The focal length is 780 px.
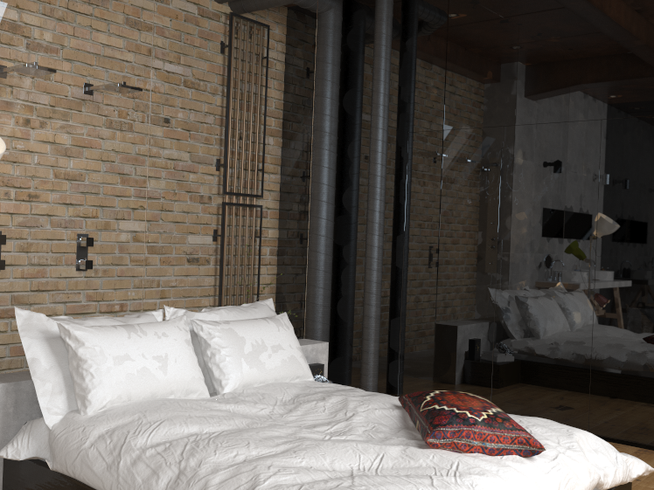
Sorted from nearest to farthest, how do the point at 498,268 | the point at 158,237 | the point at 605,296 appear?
the point at 158,237
the point at 605,296
the point at 498,268

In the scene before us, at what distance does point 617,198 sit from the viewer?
4.93 metres

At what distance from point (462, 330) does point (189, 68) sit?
2.65 meters

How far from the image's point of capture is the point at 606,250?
4.96 metres

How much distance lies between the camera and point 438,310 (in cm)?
567

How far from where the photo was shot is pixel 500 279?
5.39m

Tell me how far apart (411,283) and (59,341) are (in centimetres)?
306

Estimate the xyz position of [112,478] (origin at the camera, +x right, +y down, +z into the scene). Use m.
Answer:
(-0.79, 0.86, 2.81)

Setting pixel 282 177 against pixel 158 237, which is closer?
pixel 158 237

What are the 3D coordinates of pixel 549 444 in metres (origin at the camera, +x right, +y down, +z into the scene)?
(0.89, 0.80, 3.16)

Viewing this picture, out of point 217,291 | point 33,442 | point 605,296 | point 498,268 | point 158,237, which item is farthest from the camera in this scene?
point 498,268

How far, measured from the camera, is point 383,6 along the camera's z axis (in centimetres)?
572

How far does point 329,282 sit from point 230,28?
225 centimetres

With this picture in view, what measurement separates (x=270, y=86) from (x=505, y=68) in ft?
5.46

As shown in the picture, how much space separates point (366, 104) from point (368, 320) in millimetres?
1695

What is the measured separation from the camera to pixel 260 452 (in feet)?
9.20

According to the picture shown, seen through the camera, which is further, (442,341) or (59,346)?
(442,341)

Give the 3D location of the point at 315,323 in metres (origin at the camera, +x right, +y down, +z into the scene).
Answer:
(-0.09, 0.61, 6.03)

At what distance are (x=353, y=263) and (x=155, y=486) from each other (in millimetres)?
3603

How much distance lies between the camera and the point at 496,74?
5433mm

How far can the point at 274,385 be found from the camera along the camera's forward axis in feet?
12.9

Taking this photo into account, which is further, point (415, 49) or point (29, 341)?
point (415, 49)

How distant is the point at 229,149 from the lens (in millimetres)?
4635
